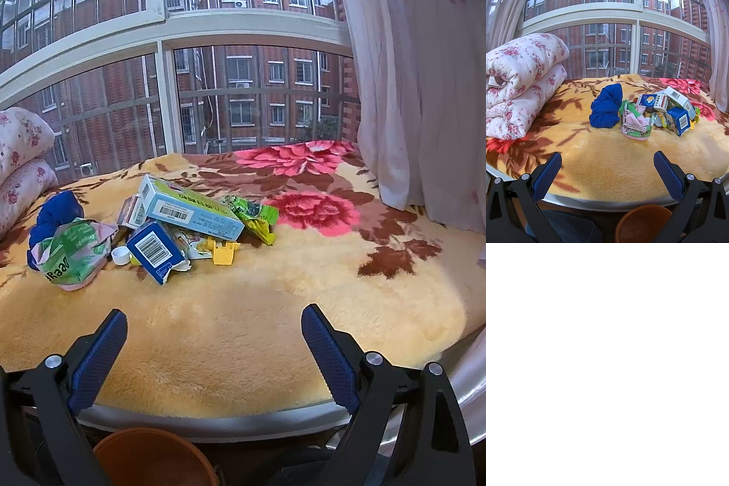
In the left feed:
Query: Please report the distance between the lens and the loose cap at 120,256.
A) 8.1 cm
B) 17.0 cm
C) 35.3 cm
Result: C)
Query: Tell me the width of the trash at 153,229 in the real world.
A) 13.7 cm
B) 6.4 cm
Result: B)
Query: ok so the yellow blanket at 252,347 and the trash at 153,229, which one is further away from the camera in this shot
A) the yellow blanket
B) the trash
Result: B)
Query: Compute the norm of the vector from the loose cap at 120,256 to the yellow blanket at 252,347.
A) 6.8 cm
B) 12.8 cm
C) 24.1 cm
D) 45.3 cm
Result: C)
